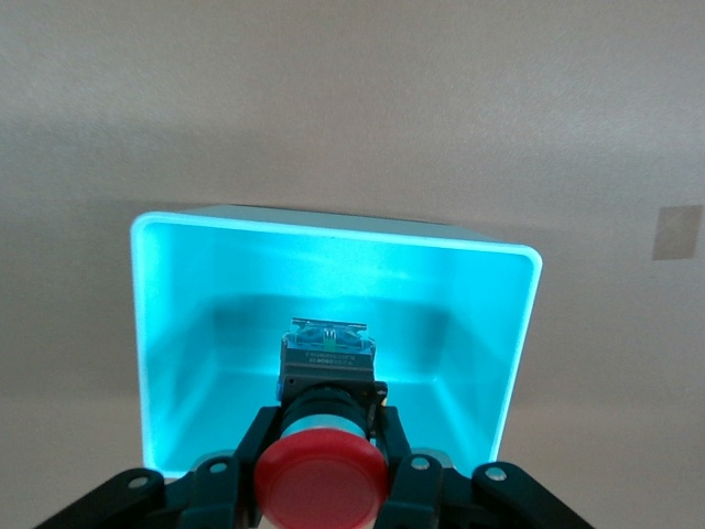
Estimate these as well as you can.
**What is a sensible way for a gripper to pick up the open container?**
Pinch one of its walls at the rim and lift it slowly.

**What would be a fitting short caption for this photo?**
Gripper at a bright cyan bin

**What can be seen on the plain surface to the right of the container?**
A small brownish four-sided patch

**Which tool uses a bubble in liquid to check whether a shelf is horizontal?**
A spirit level

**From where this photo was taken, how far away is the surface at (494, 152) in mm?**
Along the camera's viewing axis, the surface at (494, 152) is 212 mm out.

